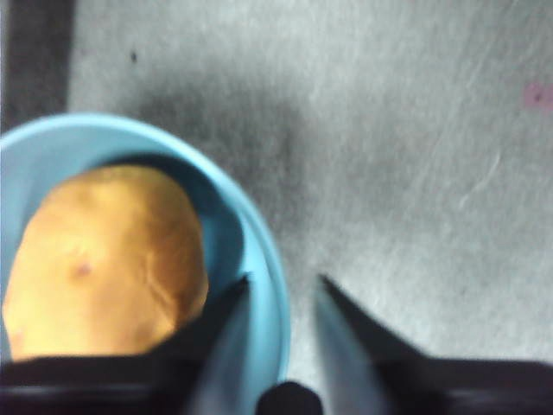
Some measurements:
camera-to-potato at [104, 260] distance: 0.112 m
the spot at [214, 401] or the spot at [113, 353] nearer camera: the spot at [214, 401]
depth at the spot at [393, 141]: 0.153 m
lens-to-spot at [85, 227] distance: 0.114 m
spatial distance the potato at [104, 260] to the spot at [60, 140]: 0.041 m
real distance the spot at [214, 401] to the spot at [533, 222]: 0.130 m
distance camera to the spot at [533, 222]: 0.147 m
